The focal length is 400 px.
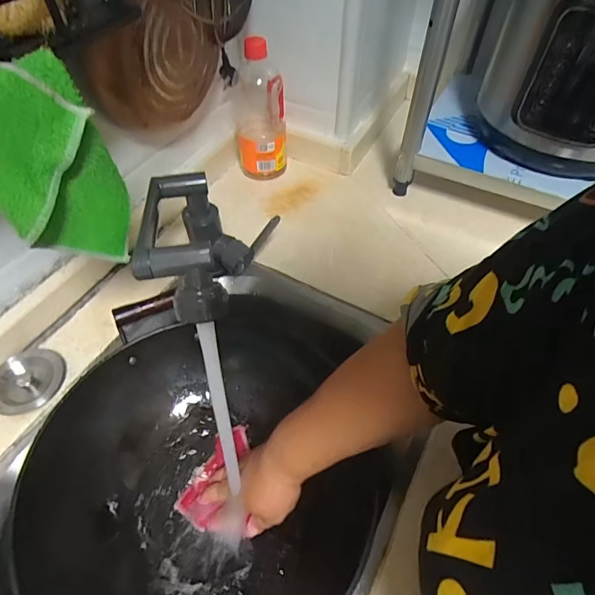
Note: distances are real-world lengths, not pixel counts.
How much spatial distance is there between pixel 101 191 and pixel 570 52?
1.778ft

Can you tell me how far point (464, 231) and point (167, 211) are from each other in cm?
48.7

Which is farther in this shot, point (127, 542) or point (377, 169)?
point (377, 169)

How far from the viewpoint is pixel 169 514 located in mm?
490

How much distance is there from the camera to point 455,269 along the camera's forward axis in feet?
2.00

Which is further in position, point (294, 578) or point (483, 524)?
point (294, 578)

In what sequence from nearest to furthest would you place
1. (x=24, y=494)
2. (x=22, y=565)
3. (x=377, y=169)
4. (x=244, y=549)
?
(x=22, y=565) < (x=24, y=494) < (x=244, y=549) < (x=377, y=169)

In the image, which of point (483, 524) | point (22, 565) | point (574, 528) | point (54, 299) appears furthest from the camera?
point (54, 299)

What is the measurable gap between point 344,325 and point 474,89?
0.56 meters

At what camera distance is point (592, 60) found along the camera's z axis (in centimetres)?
47.0

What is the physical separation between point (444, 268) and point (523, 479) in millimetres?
452

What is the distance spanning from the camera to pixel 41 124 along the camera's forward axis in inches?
10.73

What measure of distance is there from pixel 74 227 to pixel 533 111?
0.58 metres

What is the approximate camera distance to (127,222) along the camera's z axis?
372mm

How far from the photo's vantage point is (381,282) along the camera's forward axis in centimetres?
59.9

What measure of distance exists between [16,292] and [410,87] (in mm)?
864

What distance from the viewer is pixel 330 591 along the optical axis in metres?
0.39

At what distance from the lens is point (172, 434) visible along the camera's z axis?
53.8cm

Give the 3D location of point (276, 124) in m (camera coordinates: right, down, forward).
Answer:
(-0.038, -0.314, 0.736)

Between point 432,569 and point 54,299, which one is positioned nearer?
point 432,569

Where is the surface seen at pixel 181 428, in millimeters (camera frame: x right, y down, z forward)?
(-156, 176, 545)

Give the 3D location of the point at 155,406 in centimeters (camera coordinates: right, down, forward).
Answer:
(-18.9, 14.5, 54.0)

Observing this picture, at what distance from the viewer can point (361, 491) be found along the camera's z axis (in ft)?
1.49
